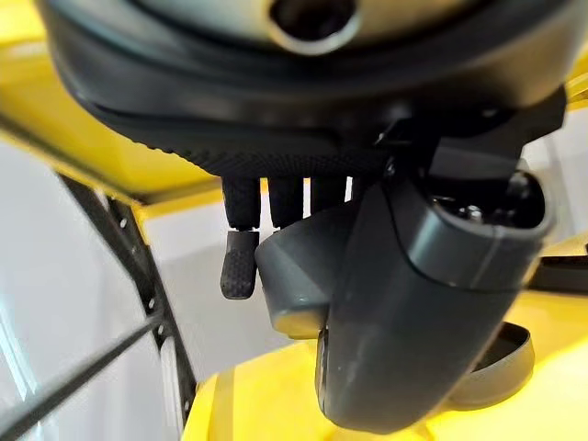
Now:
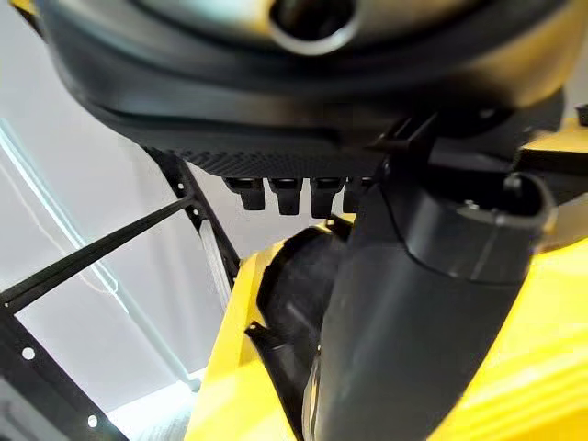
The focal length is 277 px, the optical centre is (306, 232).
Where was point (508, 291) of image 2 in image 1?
on the gripper
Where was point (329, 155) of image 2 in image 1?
on the gripper
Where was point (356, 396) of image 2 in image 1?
on the gripper
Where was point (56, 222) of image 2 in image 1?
out of view
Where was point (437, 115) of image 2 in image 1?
on the gripper
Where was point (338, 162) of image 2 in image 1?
on the gripper
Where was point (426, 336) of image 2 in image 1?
on the gripper
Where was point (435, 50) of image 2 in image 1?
on the gripper
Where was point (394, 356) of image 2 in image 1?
on the gripper
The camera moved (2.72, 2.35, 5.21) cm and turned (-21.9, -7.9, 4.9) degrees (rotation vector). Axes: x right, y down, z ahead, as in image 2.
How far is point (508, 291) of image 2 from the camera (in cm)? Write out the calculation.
Match in image 1: it moves with the camera, so can't triangulate
Depth ≈ 5.5 cm
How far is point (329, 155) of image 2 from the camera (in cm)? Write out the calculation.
Match in image 1: it moves with the camera, so can't triangulate
Depth ≈ 6.9 cm
